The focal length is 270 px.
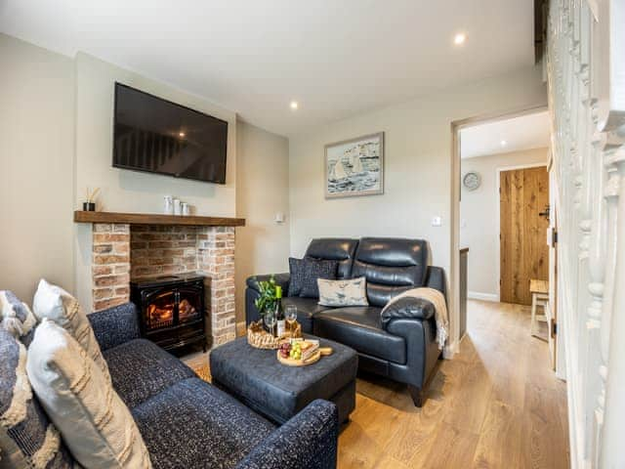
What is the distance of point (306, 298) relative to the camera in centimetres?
281

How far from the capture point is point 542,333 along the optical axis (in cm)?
310

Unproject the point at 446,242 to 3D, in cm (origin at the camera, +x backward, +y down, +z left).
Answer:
(-265, 8, -130)

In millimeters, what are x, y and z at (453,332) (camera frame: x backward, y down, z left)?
(-2672, 957, -1376)

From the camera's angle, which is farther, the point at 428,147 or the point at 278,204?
the point at 278,204

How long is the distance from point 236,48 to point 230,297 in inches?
89.4

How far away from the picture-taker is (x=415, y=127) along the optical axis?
288 cm

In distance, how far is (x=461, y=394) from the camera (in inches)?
78.9

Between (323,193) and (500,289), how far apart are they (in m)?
3.43

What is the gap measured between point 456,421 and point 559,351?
117cm

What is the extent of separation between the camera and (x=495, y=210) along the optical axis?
4613 millimetres

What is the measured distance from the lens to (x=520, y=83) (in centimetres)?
236

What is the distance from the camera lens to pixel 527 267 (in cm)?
432

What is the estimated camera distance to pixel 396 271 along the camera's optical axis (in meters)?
2.61

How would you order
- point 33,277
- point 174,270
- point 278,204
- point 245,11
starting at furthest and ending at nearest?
point 278,204
point 174,270
point 33,277
point 245,11

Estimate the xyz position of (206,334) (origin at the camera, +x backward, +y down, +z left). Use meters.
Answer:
(-2.84, 1.04, 1.10)

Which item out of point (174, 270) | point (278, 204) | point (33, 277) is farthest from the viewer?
point (278, 204)

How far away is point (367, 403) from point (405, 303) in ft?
2.43

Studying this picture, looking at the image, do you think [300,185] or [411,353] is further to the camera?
[300,185]

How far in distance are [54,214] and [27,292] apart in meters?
0.59

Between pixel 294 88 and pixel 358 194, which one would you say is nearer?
pixel 294 88

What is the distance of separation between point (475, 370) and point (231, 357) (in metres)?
2.05

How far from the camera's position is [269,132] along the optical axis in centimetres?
379
